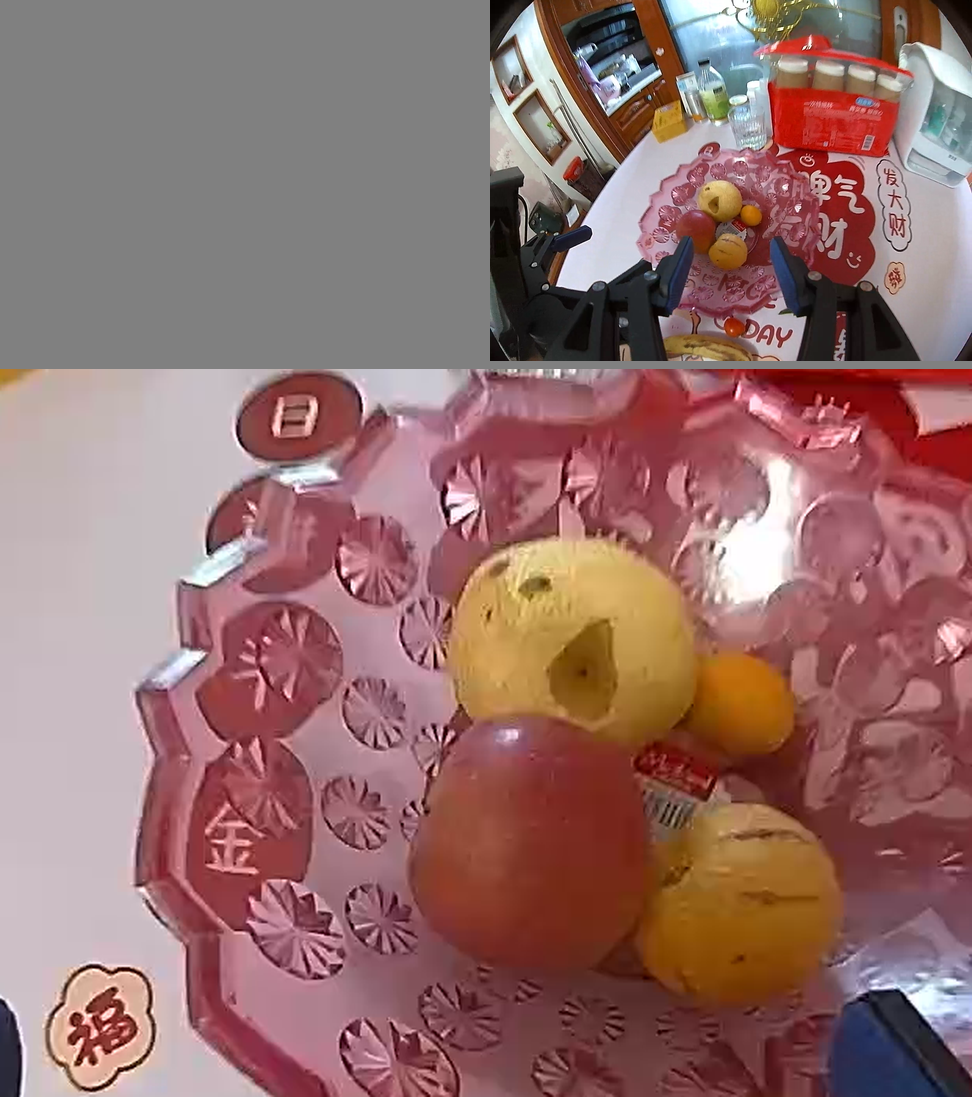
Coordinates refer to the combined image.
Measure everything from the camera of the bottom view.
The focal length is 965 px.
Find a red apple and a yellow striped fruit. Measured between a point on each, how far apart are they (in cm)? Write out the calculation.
Red apple: pixel (528, 840), depth ≈ 22.1 cm
Yellow striped fruit: pixel (738, 902), depth ≈ 22.2 cm
Gap across the image ≈ 5.5 cm
Depth gap = 22.2 - 22.1 = 0.1 cm
Total distance = √(gap across the image² + depth gap²) = √(5.5² + 0.1²) = 5.5 cm
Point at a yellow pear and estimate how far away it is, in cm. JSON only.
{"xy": [566, 637], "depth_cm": 26.0}
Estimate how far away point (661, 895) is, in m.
0.236
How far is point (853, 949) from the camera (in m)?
0.257
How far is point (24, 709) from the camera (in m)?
0.333
